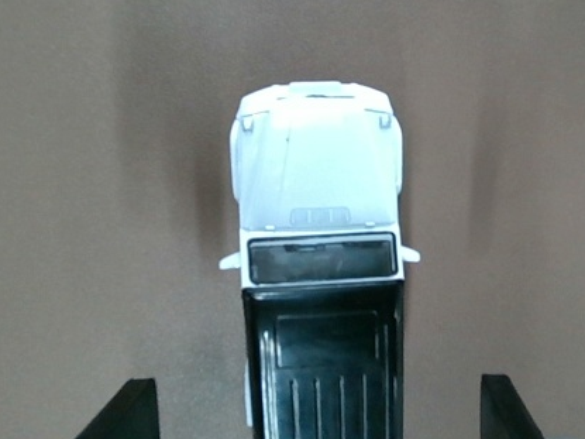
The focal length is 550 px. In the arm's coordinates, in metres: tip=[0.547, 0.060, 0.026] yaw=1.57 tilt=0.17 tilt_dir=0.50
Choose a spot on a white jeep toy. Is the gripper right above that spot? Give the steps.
White jeep toy: pixel (320, 304)
Where the gripper would land: (322, 388)
Offset right in the picture: about 0.000 m
Offset up in the picture: about 0.032 m
Picture right, in the arm's axes = (cos(yaw), sin(yaw)) = (cos(1.57), sin(1.57)) = (0.001, 1.000)
Picture up, in the arm's axes = (-sin(yaw), cos(yaw)) = (-1.000, 0.001)
Move = offset right * picture right + offset up * picture up = 0.000 * (0.001, 1.000) + 0.032 * (-1.000, 0.001) = (-0.032, 0.000) m
New position = tip + move = (0.547, 0.060) + (-0.032, 0.000) = (0.515, 0.060) m
Distance to move = sqrt((-0.032)^2 + 0.000^2) = 0.032 m
Lined up (within 0.02 m)? 0.032 >= 0.02, so no
